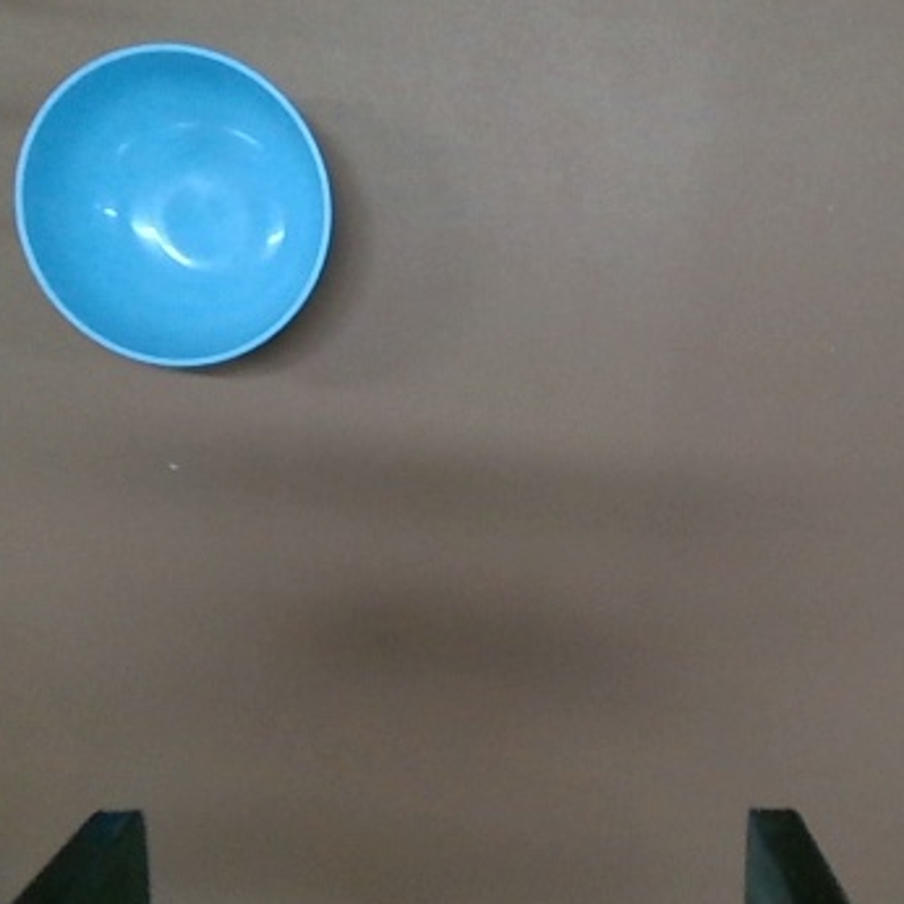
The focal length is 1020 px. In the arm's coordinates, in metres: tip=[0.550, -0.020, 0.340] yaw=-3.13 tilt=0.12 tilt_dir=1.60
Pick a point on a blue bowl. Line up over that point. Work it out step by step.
Blue bowl: at (173, 202)
Spot straight below the gripper: (492, 430)
Error right in the picture ~ -0.146 m
Error up in the picture ~ 0.112 m
Picture right, in the arm's axes = (cos(yaw), sin(yaw)) = (cos(-3.13), sin(-3.13)) = (-1.000, -0.012)
Picture up, in the arm's axes = (-sin(yaw), cos(yaw)) = (0.012, -1.000)
Move = error right * picture right + error up * picture up = -0.146 * (-1.000, -0.012) + 0.112 * (0.012, -1.000) = (0.147, -0.110) m
New position = tip + move = (0.550, -0.020) + (0.147, -0.110) = (0.697, -0.130) m
Length of the move = sqrt(0.147**2 + (-0.110)**2) = 0.184 m
Lined up before moving (within 0.02 m)? 0.184 >= 0.02, so no
